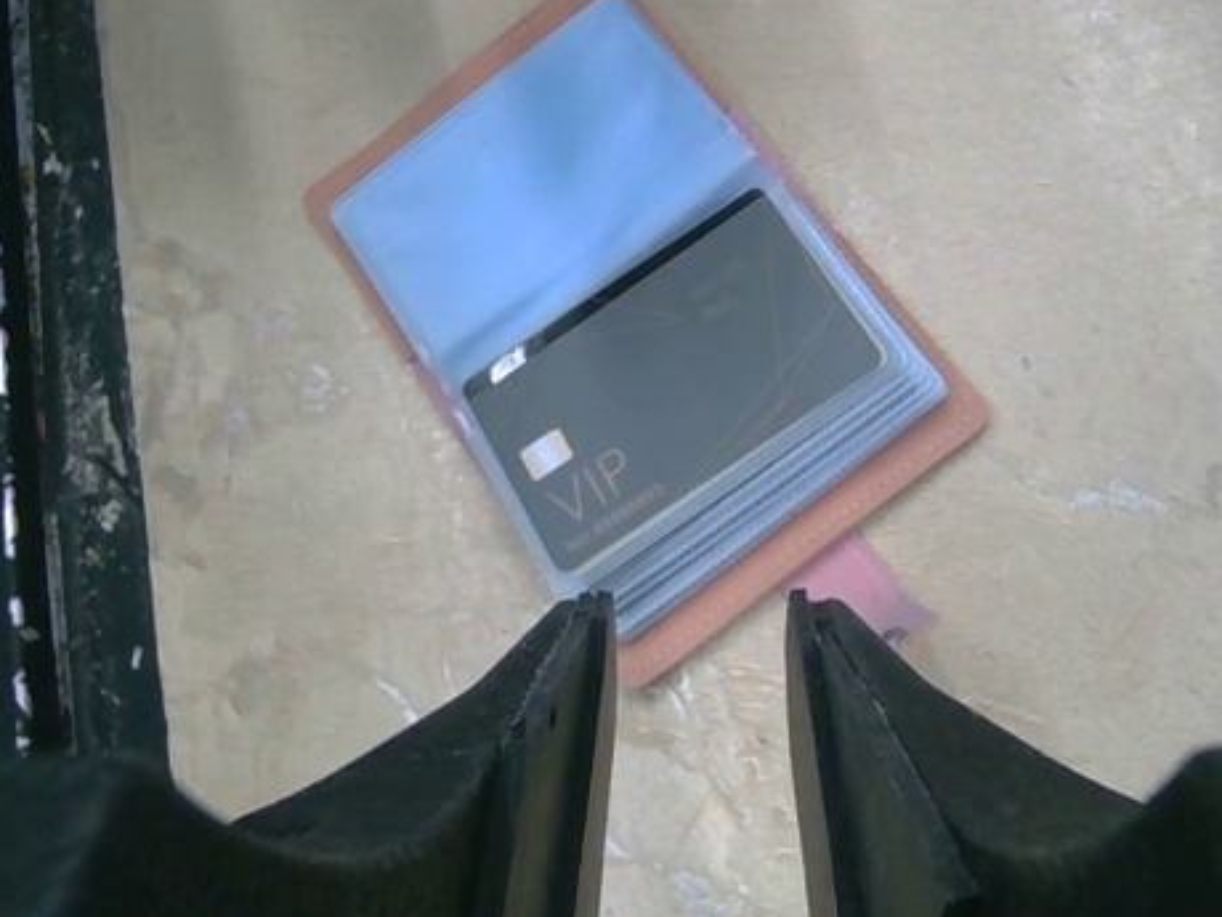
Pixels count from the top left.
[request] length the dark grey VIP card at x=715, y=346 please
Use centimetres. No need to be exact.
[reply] About 8 centimetres.
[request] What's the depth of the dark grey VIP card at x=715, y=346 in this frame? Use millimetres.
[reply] Roughly 261 millimetres.
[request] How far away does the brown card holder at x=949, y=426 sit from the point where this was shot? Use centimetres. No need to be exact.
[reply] About 26 centimetres from the camera.
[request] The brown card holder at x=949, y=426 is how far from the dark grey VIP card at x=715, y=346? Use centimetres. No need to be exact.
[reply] Just about 6 centimetres.
